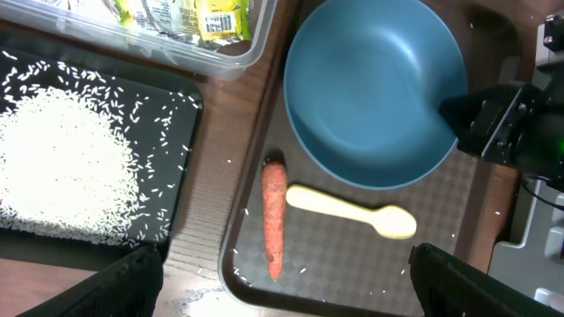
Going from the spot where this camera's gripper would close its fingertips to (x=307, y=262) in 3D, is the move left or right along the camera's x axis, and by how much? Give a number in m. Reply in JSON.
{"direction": "right", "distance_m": 0.027}

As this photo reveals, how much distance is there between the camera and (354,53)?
328 mm

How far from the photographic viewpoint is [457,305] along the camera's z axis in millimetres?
67

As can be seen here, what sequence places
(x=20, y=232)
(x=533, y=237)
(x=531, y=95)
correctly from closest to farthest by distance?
(x=531, y=95)
(x=20, y=232)
(x=533, y=237)

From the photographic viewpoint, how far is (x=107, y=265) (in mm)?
267

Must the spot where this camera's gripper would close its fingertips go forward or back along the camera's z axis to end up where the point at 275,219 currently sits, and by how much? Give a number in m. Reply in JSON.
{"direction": "forward", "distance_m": 0.200}

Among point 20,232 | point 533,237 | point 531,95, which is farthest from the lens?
point 533,237

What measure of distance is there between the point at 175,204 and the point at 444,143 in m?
0.296

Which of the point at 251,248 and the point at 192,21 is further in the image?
the point at 251,248

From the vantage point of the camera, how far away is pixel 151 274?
0.294 ft

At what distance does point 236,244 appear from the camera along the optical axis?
0.310m

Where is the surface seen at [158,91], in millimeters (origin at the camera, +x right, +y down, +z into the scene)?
(-128, -69, 290)

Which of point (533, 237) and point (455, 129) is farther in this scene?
point (533, 237)

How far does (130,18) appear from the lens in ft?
0.761

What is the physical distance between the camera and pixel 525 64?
0.377m

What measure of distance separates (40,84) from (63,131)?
0.161 ft

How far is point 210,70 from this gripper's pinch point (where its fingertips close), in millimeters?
227

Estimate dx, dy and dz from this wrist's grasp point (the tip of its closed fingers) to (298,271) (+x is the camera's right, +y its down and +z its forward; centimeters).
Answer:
(1.7, 9.4, 22.9)

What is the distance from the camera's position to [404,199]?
1.138 feet

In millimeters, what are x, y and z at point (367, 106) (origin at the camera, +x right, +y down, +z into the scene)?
(97, -62, 333)

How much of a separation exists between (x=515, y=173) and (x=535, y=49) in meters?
0.168

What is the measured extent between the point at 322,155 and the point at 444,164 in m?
0.168

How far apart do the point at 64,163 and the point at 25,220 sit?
0.064 m

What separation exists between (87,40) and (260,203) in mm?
234

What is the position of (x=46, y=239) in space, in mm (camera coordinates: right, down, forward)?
(-229, 78, 273)

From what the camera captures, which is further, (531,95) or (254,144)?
(254,144)

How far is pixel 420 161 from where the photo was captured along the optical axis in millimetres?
320
